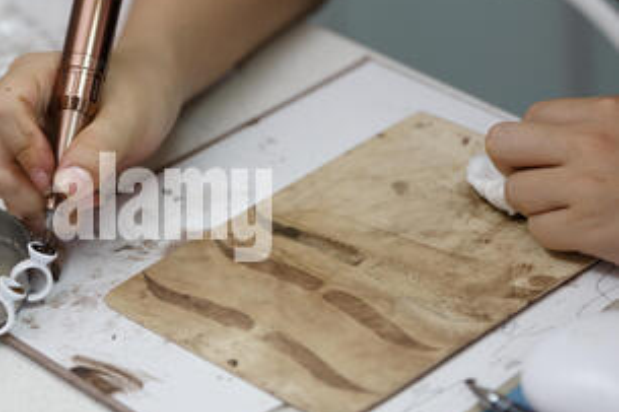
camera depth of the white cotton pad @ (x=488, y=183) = 769 mm
